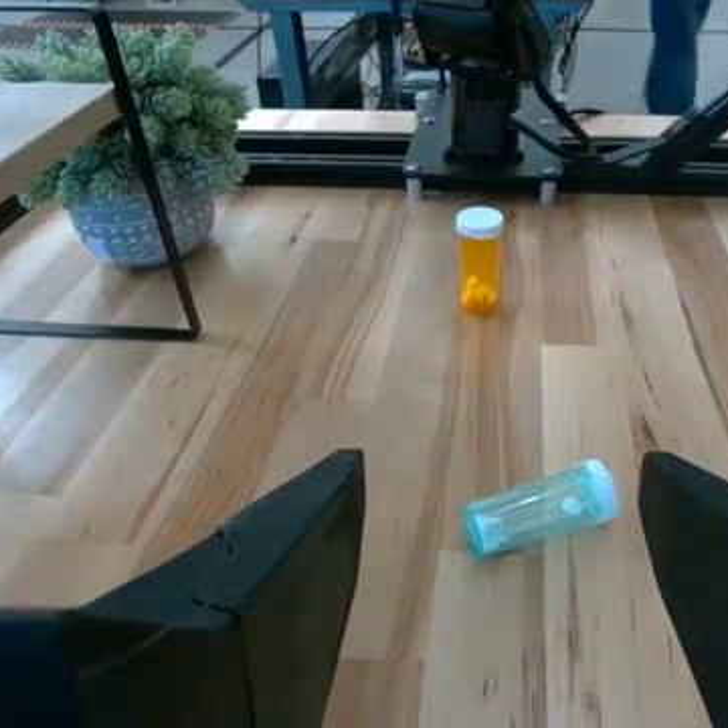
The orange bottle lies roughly 284 mm from the fingertips.
